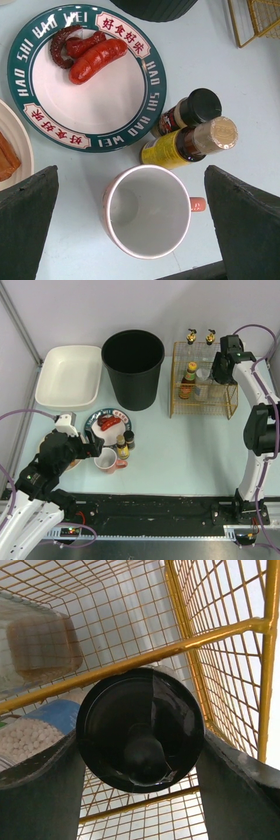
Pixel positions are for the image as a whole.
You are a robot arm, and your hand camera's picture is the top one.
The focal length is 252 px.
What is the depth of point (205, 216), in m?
0.353
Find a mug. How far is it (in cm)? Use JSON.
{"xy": [147, 211], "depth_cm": 29.2}
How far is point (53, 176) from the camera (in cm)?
14.0
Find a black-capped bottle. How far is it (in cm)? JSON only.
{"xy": [191, 111], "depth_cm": 25.7}
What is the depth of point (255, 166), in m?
0.398
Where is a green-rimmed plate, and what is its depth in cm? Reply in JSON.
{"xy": [106, 100], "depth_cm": 33.4}
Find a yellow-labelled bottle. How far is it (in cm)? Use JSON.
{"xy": [188, 140], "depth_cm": 23.2}
